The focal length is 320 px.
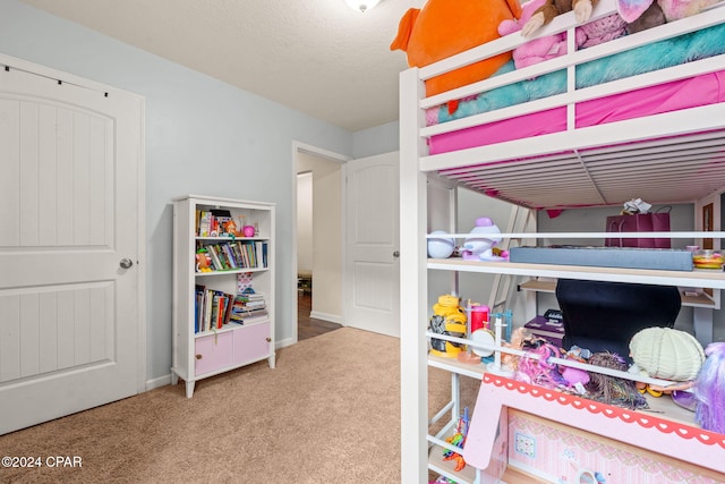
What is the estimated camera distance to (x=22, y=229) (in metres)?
1.84

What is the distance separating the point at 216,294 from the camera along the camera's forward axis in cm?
244

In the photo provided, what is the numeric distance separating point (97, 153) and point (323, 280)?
9.01 ft

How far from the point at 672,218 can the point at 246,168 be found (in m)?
3.31

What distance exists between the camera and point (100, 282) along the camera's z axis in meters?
2.11

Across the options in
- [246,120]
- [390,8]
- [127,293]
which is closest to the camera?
[390,8]

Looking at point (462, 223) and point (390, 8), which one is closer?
point (390, 8)

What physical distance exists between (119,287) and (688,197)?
11.7 ft

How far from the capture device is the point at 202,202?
2268 mm

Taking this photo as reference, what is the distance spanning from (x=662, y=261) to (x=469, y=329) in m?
0.58

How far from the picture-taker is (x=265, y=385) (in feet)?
7.59

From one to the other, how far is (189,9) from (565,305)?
8.47 ft

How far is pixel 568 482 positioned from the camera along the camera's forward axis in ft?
2.84

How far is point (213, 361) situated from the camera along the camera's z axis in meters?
2.32

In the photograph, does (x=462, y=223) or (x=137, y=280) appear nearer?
(x=137, y=280)

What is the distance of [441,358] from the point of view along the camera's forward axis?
1.11 metres

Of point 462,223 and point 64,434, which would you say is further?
point 462,223

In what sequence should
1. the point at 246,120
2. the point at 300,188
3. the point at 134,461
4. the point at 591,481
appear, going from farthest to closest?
the point at 300,188
the point at 246,120
the point at 134,461
the point at 591,481

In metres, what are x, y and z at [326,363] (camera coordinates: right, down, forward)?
(-0.30, 1.03, 2.74)

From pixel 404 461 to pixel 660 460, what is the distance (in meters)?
0.66

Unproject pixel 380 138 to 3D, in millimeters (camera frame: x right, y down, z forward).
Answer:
(207, -1214, 3809)

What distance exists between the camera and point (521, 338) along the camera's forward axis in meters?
1.05

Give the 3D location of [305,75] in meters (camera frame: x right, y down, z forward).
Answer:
(-0.47, -1.37, 2.65)
